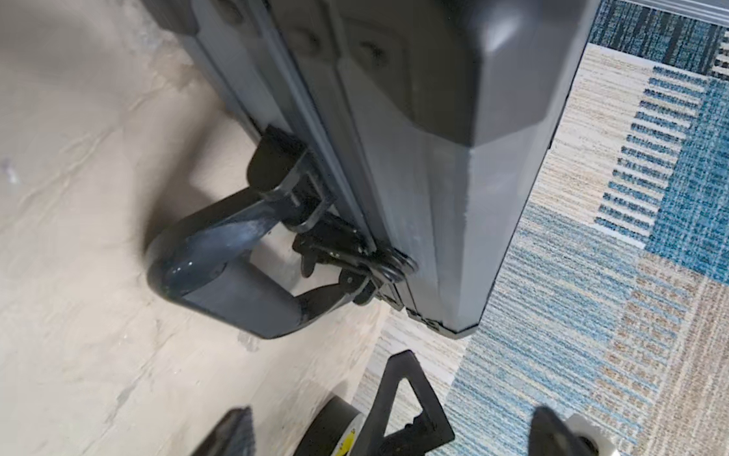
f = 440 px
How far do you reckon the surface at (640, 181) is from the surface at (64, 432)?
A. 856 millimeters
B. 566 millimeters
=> B
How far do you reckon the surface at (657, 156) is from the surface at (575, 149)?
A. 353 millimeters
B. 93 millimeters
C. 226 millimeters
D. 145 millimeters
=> B
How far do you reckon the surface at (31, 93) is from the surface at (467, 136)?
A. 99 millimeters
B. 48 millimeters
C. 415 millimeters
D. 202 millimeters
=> A
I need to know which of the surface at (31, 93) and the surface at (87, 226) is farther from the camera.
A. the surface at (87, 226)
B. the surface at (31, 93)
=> A
